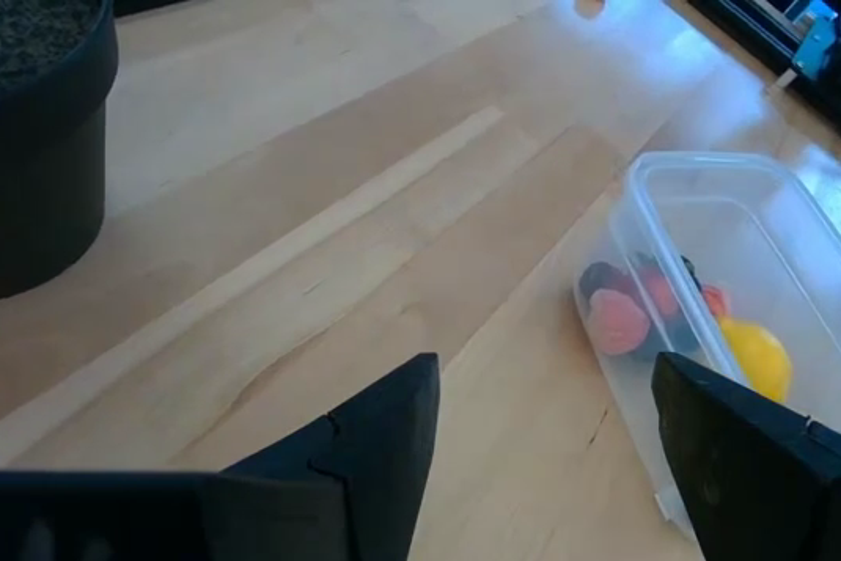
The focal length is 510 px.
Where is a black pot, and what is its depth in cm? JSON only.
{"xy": [44, 117], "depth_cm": 12.8}
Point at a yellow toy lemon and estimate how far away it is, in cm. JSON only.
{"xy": [756, 348], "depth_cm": 25.9}
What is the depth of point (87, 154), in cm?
15.8
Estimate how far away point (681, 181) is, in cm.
24.3
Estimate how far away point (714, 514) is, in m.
0.077
